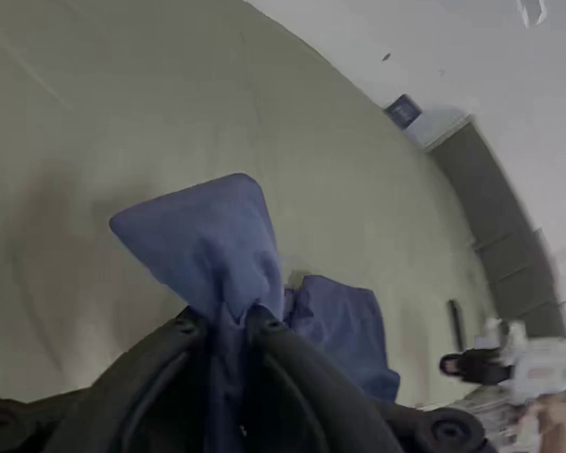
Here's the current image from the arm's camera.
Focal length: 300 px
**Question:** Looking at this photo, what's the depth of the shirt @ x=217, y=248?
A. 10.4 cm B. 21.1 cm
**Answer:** A

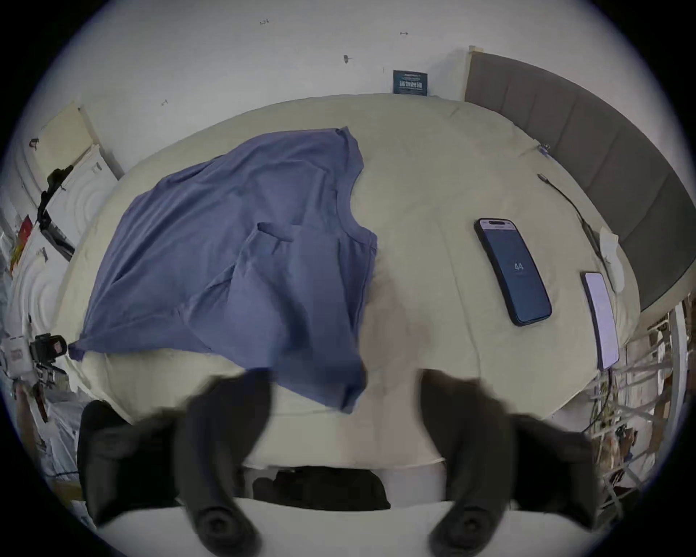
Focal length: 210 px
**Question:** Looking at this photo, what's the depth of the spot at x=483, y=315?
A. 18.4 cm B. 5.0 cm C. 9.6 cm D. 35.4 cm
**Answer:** A

